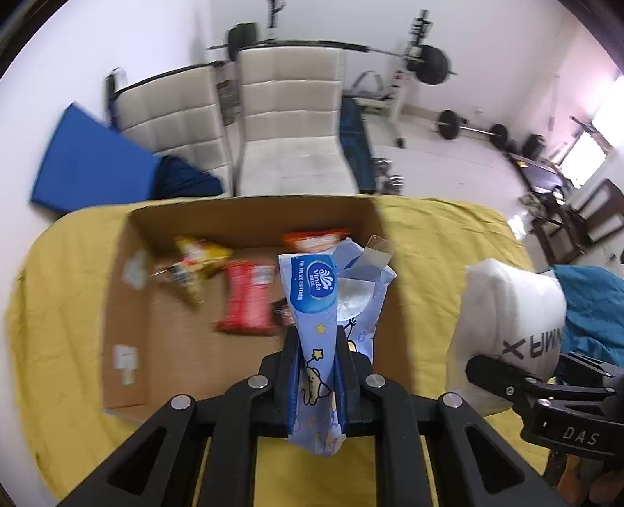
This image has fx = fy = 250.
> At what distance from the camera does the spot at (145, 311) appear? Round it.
29 cm
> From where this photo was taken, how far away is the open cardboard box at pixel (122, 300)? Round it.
24 cm
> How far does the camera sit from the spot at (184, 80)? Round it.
60 cm
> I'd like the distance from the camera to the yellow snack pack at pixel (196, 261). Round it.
31 cm
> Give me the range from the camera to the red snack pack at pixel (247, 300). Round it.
31 cm
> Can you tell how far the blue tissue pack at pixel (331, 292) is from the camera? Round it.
10 cm
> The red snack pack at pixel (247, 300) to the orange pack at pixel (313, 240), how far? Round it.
12 cm
